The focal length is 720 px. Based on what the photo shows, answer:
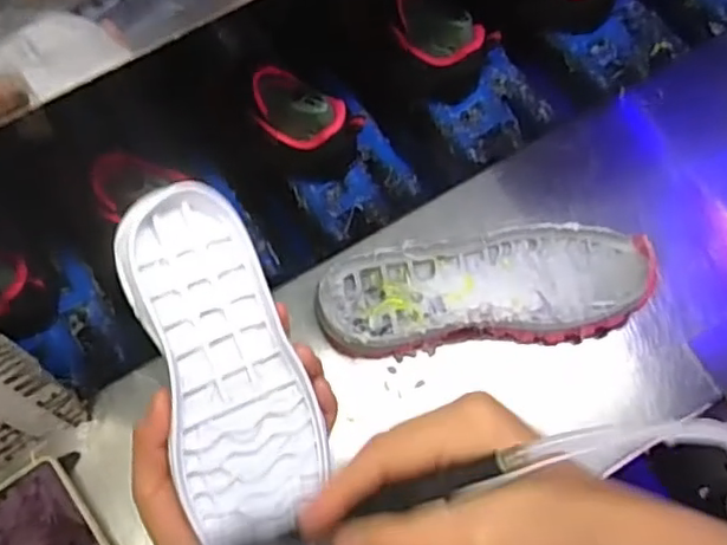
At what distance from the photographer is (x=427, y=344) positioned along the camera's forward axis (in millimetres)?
540

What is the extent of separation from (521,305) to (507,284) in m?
0.02

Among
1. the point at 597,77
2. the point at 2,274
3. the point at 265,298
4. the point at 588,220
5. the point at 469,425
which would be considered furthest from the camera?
the point at 597,77

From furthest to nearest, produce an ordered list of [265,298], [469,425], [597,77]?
[597,77]
[265,298]
[469,425]

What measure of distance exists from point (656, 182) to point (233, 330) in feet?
1.29

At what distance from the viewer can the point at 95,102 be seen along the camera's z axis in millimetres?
649

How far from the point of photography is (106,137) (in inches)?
26.12

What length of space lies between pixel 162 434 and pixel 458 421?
0.513 ft

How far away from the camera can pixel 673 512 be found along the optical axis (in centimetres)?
31.9

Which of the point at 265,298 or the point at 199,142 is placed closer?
the point at 265,298

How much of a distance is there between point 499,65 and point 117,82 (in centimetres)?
35.1

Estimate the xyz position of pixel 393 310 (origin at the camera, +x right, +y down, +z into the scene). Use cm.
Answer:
(2.2, 2.8, 53.6)

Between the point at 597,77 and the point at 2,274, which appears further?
the point at 597,77

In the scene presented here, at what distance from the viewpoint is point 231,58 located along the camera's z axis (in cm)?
70.6

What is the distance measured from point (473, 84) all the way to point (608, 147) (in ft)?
0.44

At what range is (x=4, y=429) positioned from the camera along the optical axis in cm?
47.4

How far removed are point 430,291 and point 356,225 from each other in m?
0.12

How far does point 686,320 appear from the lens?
1.815 feet

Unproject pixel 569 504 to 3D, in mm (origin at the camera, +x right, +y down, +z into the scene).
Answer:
(84, 95, 298)

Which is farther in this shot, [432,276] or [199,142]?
[199,142]

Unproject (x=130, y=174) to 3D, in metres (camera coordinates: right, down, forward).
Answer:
(-0.176, -0.074, 0.542)

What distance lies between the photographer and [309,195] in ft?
2.10

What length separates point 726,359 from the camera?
0.54m
